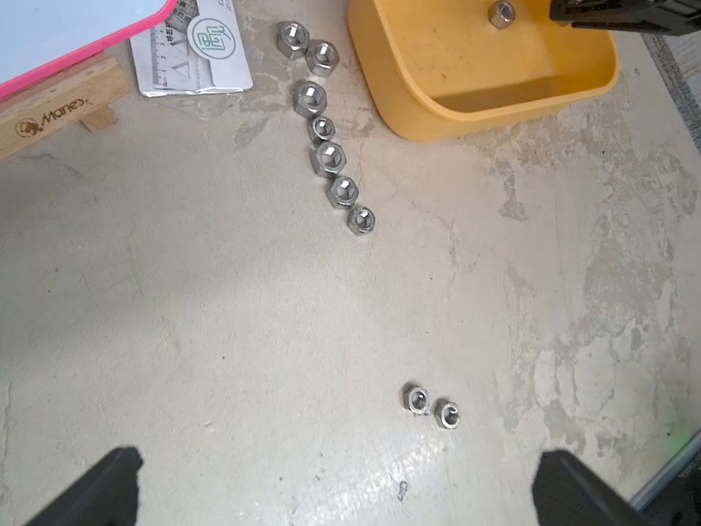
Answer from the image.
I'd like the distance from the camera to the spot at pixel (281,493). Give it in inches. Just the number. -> 10.4
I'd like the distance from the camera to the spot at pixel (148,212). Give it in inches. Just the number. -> 10.4
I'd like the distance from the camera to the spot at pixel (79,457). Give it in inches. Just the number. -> 9.1
